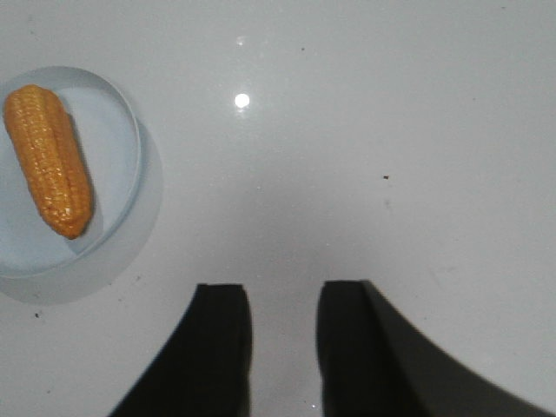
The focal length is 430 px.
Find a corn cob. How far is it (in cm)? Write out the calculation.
Location: (37, 122)
Endpoints: (24, 86), (79, 234)
Apparent span = sqrt((79 - 24)^2 + (234 - 86)^2) = 158 px
Actual span ≈ 13.4 cm
Depth = focal length * actual span / apparent span = 430 * 13.4 / 158 = 36.5 cm
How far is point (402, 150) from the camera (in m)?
0.330
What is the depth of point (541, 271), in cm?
29.2
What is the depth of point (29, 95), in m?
0.354
